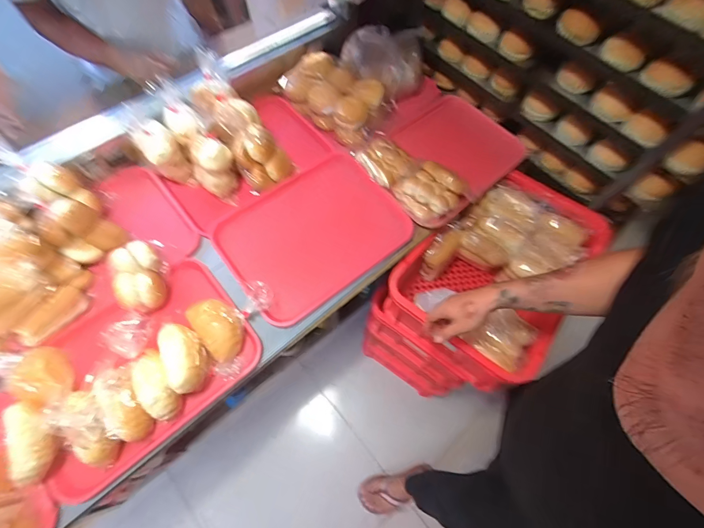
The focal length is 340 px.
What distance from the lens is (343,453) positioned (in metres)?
1.322

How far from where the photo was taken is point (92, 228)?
72.6cm

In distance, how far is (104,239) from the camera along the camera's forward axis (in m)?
0.748

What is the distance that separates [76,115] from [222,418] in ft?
3.586

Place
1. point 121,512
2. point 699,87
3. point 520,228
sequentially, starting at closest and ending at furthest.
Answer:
point 699,87
point 520,228
point 121,512

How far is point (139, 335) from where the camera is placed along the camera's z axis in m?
0.586

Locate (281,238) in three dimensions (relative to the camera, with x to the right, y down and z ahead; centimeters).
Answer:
(-18.0, -6.6, 87.2)

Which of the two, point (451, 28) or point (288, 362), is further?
point (288, 362)

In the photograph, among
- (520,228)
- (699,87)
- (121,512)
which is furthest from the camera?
(121,512)

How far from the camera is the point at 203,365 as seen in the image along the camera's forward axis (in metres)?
0.631

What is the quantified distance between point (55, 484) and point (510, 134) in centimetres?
128.0

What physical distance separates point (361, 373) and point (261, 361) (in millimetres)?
806

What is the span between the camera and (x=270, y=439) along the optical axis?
1.319 m

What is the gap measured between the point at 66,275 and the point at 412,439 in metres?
1.251

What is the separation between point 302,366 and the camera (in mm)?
1392

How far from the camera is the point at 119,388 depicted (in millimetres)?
587

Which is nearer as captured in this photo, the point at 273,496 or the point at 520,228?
the point at 520,228

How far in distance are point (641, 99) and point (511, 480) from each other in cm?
81.4

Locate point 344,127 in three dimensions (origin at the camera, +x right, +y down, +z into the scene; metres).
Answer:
(-0.020, -0.359, 0.892)

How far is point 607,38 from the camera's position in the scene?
0.695 m

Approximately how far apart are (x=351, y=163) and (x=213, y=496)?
1.233 m

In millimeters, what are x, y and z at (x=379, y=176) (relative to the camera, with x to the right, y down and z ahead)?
(70, -223, 863)
